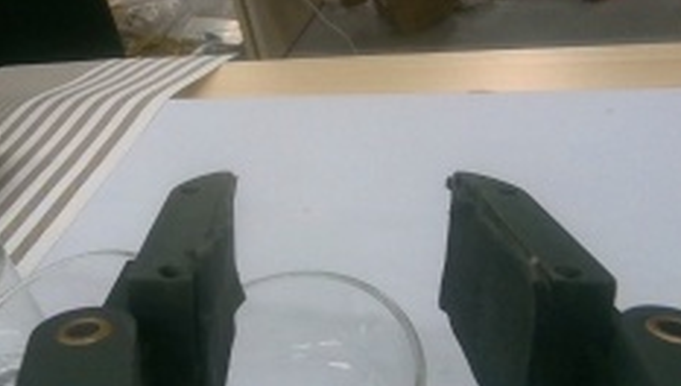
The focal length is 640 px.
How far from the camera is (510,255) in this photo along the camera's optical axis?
0.080 metres

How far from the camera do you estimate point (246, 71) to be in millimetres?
546

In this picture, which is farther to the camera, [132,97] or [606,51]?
[132,97]

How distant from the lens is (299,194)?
0.364 m

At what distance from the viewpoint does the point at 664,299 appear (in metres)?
0.268

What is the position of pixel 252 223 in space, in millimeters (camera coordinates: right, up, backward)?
(-49, -17, -351)

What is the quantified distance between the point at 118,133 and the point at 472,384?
12.70 inches

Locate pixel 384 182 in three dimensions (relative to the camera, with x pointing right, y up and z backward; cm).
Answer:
(2.4, 0.6, -35.8)

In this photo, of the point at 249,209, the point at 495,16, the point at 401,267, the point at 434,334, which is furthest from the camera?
the point at 495,16

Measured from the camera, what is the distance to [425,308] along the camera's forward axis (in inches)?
11.21

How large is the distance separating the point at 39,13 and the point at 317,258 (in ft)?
4.796

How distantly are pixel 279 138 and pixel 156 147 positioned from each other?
0.090m

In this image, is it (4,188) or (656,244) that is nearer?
(656,244)

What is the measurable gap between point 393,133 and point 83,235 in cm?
19.8

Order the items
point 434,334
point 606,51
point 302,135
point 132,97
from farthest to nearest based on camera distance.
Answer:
point 132,97, point 606,51, point 302,135, point 434,334

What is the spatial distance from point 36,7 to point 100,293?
1512 millimetres

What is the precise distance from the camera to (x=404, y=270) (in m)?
0.304

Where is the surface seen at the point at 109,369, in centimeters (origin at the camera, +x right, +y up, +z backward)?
(-2.3, -1.7, -6.1)

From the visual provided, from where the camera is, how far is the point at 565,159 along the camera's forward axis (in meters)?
0.347

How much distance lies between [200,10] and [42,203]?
6.817 ft

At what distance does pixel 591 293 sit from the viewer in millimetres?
72

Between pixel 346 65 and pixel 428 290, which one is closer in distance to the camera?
pixel 428 290

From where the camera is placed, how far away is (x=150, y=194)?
391 mm
